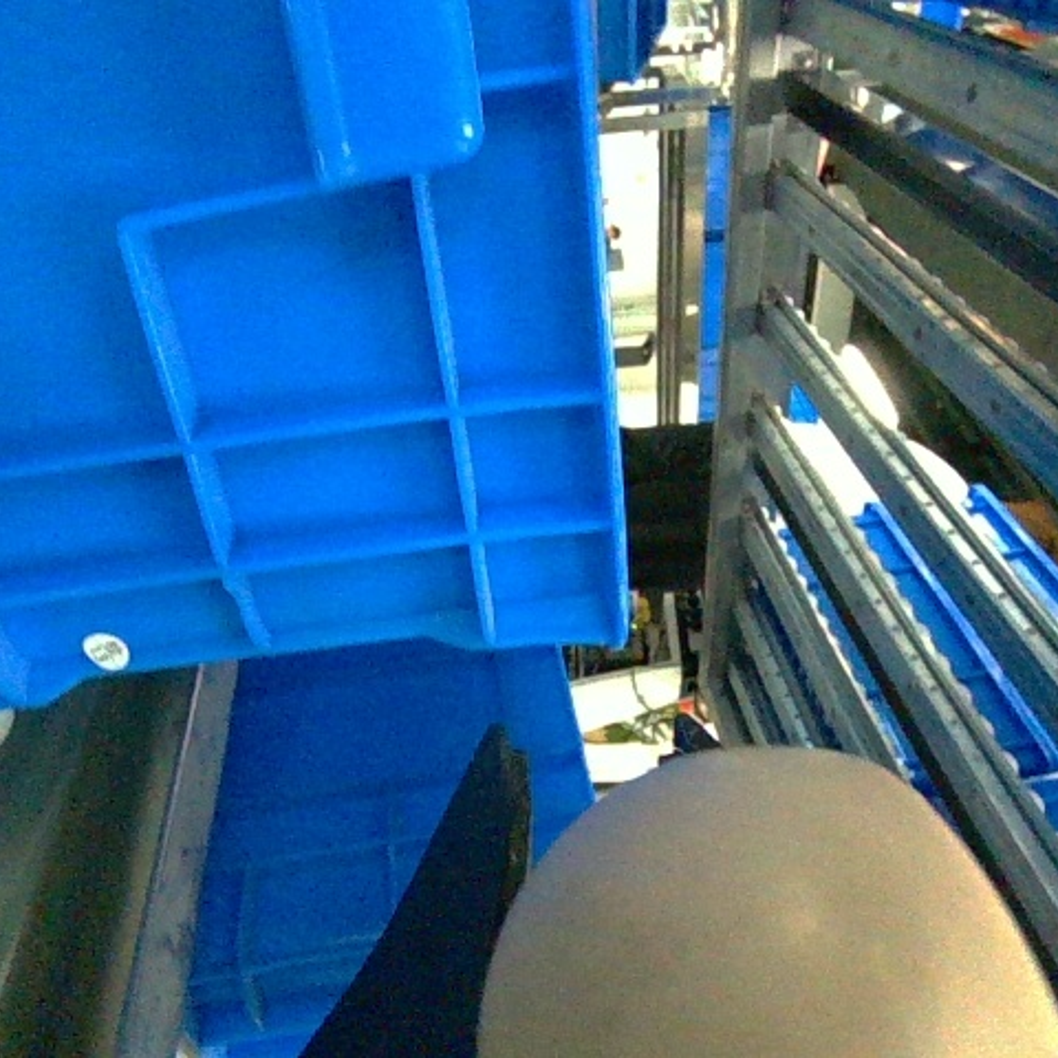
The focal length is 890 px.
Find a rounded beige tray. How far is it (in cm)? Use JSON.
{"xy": [770, 913], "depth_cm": 7.0}
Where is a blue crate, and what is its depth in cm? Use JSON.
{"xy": [221, 331], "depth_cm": 16.2}
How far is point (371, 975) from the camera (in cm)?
7.9
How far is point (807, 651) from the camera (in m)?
1.082
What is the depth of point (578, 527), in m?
0.176
